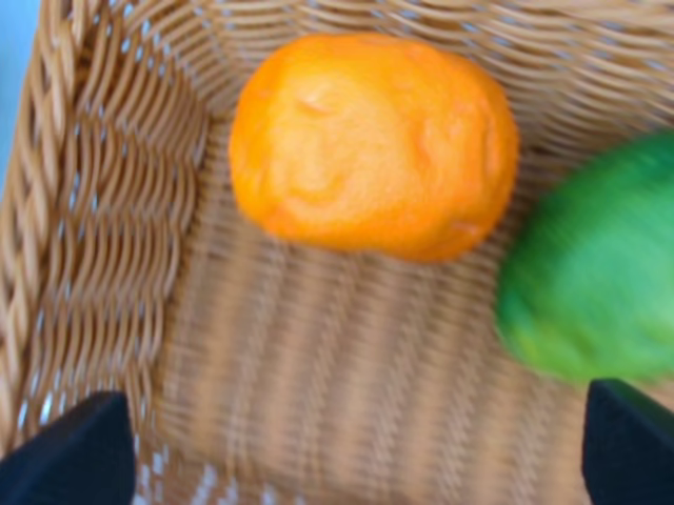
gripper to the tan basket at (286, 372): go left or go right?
left
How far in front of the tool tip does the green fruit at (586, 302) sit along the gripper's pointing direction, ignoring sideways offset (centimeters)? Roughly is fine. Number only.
6
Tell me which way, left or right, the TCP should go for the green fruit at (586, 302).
right
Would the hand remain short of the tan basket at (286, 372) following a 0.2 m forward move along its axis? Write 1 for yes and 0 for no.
0
